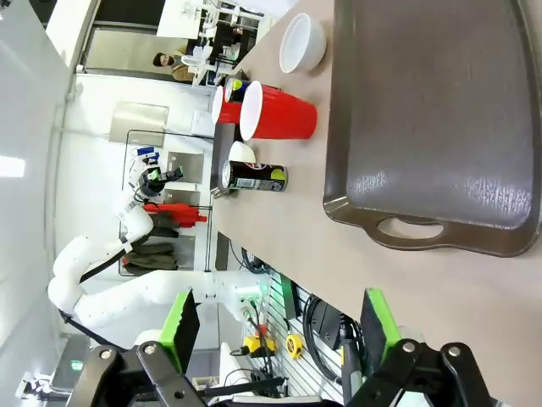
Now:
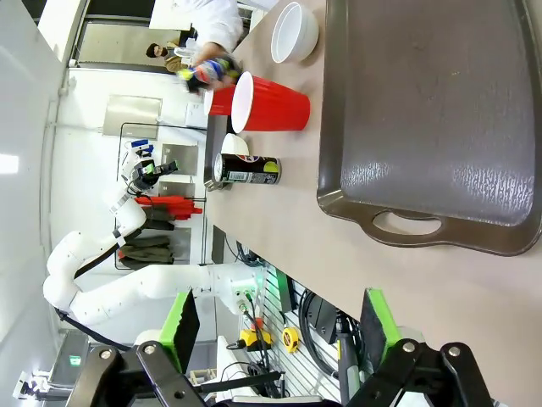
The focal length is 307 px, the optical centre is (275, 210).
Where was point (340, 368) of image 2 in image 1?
[344, 373]
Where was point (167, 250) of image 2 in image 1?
[171, 257]
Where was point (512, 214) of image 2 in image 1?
[512, 218]
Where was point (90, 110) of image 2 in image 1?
[96, 116]
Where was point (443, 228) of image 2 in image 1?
[445, 232]
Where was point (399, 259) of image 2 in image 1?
[403, 263]
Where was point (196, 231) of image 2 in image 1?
[200, 239]
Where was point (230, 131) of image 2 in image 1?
[238, 138]
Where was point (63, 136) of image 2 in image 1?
[69, 142]
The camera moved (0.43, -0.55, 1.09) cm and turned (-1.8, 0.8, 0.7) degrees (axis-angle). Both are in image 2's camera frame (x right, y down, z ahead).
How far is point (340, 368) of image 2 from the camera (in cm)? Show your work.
Match in image 1: (344, 373)
Lens distortion: too large to triangulate
Estimated depth: about 53.0 cm
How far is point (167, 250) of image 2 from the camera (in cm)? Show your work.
Match in image 1: (171, 257)
Lens distortion: small
With the camera's turn undone = (171, 257) rotated by (1.8, -0.8, -0.7) degrees = (167, 249)
Disparity in y = 249 - 250 = -1 px, too small to triangulate
Estimated depth: about 420.1 cm
